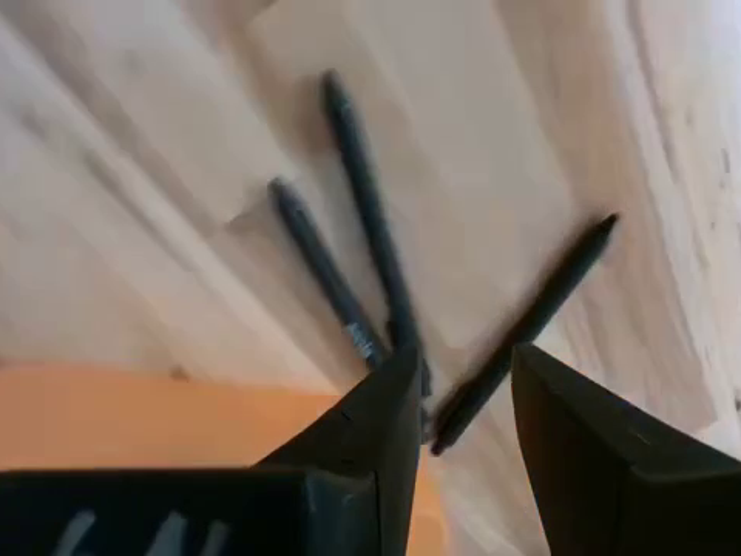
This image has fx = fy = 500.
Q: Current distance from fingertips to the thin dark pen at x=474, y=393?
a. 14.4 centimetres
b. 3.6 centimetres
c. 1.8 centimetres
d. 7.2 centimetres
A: a. 14.4 centimetres
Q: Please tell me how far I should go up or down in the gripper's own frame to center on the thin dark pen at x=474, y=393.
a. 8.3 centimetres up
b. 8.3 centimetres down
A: b. 8.3 centimetres down
